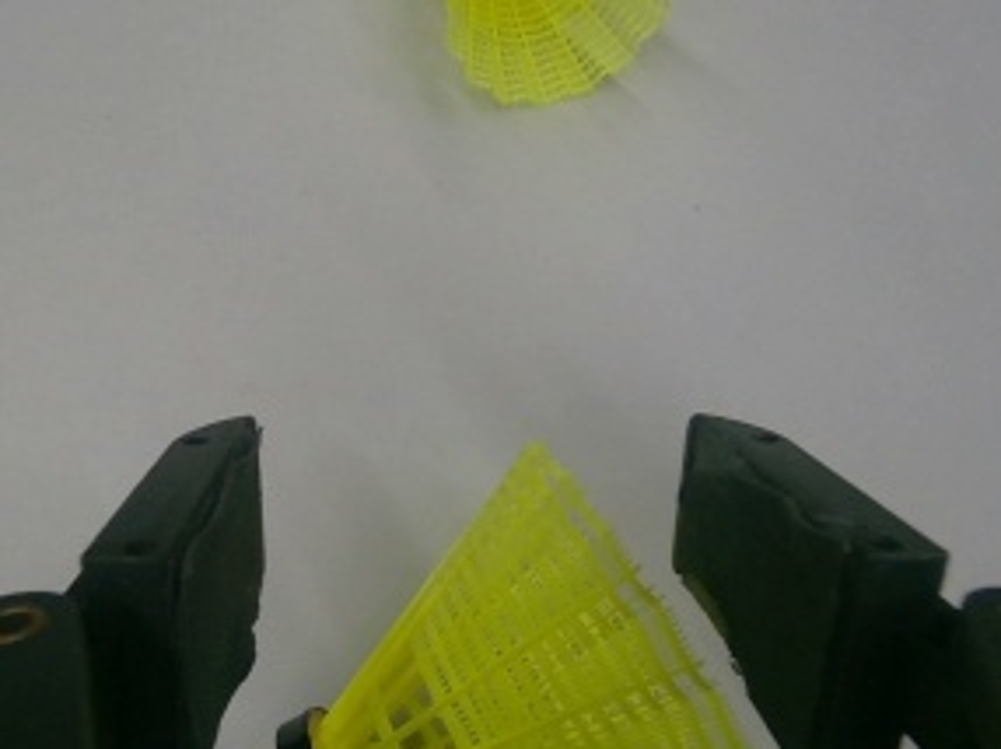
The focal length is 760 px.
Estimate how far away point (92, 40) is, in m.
0.217
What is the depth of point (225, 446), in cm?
9.1
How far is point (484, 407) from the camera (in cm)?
17.3
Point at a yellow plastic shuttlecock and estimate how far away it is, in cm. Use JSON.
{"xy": [537, 47], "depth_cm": 21.6}
